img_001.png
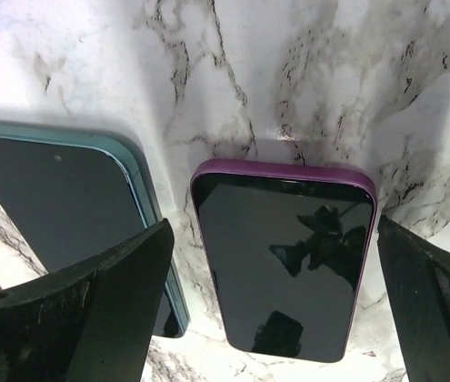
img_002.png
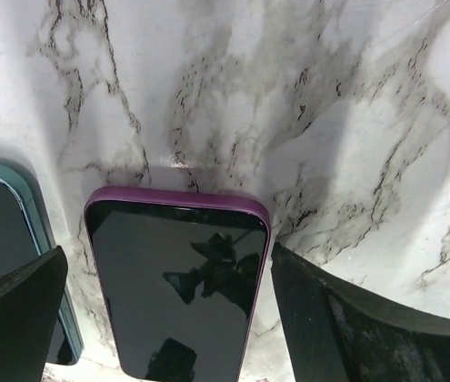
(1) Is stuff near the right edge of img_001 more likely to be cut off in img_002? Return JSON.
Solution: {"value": "no"}
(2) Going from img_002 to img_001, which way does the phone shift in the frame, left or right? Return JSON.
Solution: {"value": "right"}
